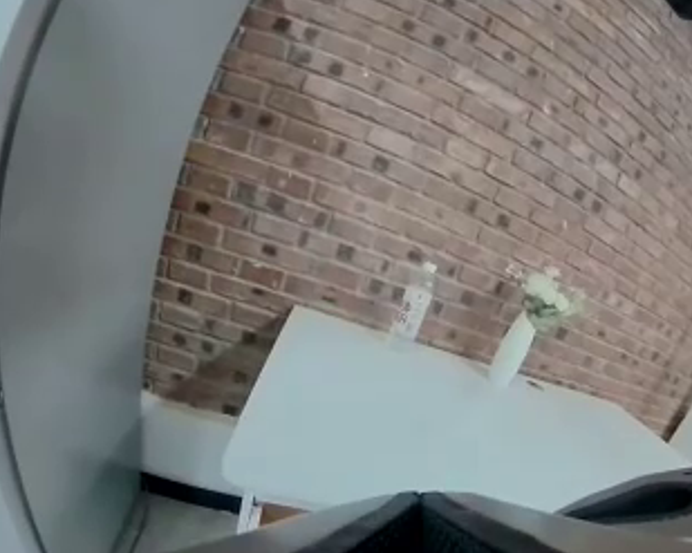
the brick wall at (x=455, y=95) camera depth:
31 in
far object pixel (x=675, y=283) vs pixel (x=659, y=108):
pixel (x=675, y=283)
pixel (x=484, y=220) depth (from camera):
34 in
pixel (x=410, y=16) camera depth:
29 in
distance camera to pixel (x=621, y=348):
38 in
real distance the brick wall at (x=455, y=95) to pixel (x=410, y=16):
9 in
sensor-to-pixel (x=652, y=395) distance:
40 in
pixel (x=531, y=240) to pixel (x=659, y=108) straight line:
27 in
